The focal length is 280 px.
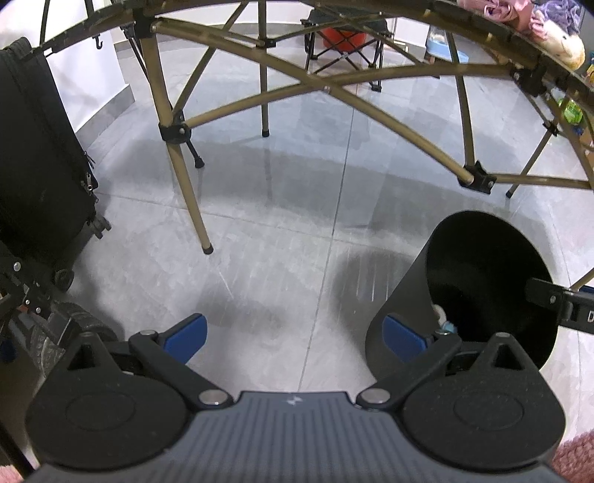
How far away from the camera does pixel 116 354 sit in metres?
0.08

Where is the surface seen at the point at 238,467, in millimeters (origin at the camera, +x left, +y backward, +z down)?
(10, -37, 39)

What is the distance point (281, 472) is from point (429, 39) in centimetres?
209.2

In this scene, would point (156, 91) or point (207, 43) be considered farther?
point (156, 91)

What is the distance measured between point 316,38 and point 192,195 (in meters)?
1.42

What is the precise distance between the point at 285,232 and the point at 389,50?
5.106ft

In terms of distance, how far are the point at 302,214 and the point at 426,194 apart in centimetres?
35.4

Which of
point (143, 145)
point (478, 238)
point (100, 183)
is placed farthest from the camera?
point (143, 145)

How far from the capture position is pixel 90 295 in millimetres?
506

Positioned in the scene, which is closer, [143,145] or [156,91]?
[156,91]

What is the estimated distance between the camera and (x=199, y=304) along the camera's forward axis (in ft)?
1.69

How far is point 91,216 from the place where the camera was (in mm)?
544

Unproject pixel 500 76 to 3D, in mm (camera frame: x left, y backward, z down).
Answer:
(-197, -173, -166)

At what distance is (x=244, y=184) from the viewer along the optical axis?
0.69 metres

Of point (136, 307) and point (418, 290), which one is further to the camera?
point (136, 307)

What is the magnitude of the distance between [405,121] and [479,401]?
104.9 centimetres

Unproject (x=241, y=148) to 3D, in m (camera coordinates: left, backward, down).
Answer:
(0.161, -0.765, -0.295)

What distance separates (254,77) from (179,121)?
935mm

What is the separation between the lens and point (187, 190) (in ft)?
1.37

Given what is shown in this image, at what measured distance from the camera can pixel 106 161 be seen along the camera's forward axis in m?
0.75

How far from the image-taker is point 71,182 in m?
0.44

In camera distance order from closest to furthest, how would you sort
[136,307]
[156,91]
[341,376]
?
[156,91]
[341,376]
[136,307]

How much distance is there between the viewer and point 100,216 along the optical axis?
57.3cm
